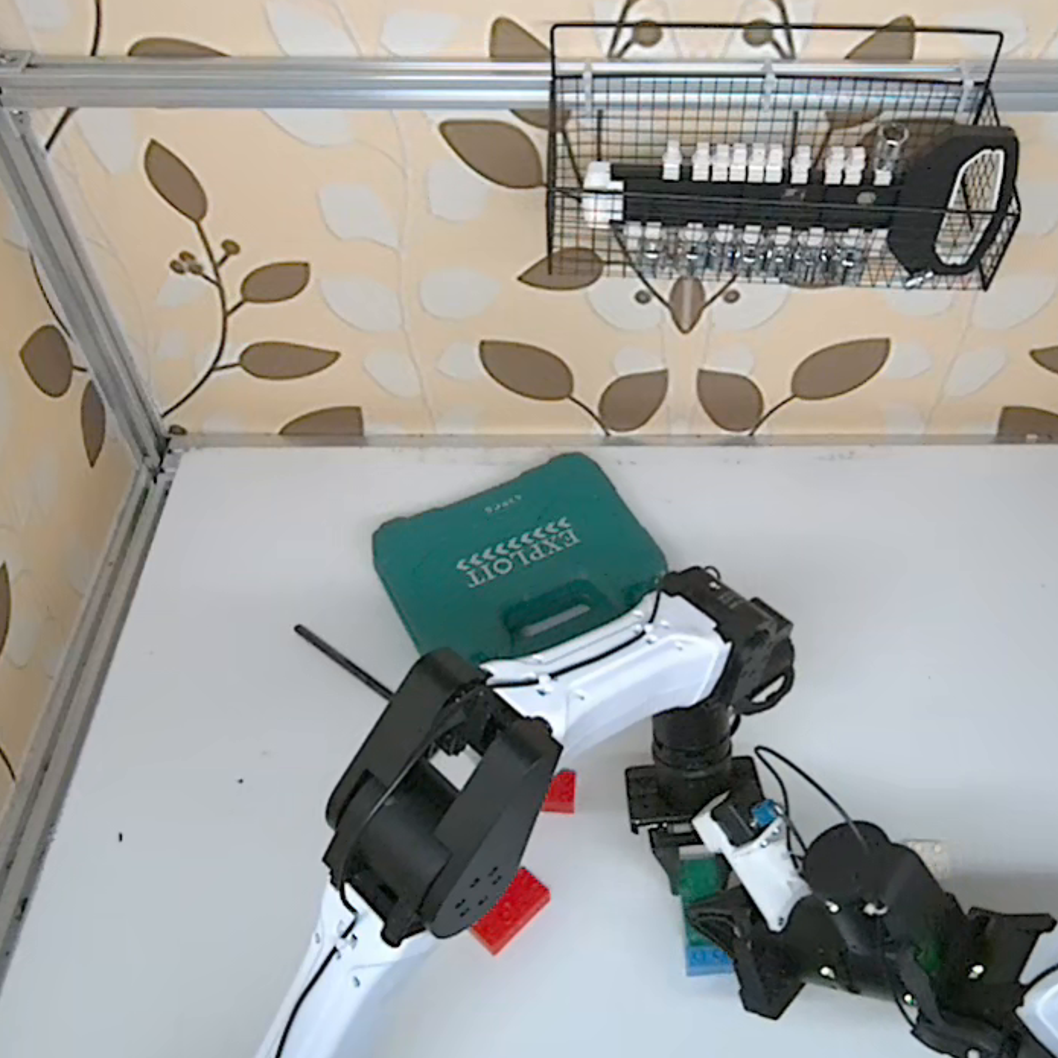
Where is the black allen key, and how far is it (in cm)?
(378, 685), 103.5 cm
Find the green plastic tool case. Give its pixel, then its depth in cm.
(530, 560), 106.5 cm
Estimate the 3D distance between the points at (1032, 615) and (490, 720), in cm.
68.5
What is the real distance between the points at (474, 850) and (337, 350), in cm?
74.2
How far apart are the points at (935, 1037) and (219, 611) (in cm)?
77.4
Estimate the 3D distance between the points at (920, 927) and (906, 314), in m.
0.675
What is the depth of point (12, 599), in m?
1.018
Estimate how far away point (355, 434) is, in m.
1.260
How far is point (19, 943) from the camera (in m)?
0.904
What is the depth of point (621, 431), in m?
1.266
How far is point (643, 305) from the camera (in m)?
1.125
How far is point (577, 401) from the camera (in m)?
1.228
